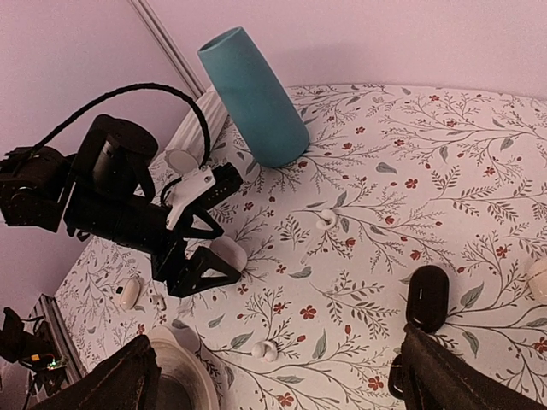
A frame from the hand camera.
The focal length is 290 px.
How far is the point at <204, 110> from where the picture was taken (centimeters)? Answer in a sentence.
The point at <204, 110> lies at roughly 57.6 cm from the camera.
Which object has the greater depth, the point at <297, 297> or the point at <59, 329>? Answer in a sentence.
Of the pair the point at <297, 297> and the point at <59, 329>, the one farther out is the point at <59, 329>.
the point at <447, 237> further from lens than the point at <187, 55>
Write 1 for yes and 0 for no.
0
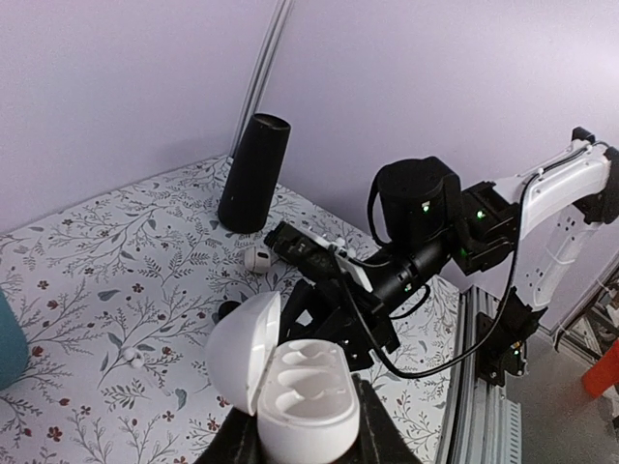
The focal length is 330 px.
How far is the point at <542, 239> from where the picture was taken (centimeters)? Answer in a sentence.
The point at <542, 239> lies at roughly 62.9 cm from the camera.
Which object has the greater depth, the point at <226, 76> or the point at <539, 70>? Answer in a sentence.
Of the pair the point at <226, 76> and the point at <539, 70>, the one farther out is the point at <226, 76>.
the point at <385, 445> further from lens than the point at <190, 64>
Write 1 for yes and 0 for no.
0
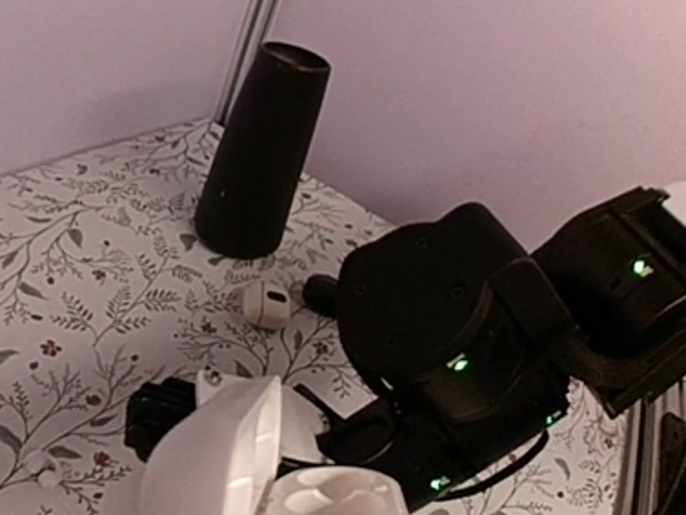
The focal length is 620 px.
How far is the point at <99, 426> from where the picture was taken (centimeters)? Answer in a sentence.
The point at <99, 426> lies at roughly 40.8 cm from the camera.
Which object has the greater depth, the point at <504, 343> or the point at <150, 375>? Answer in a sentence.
Of the pair the point at <504, 343> and the point at <150, 375>, the one farther out is the point at <150, 375>.
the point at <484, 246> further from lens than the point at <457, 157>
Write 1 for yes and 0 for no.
0
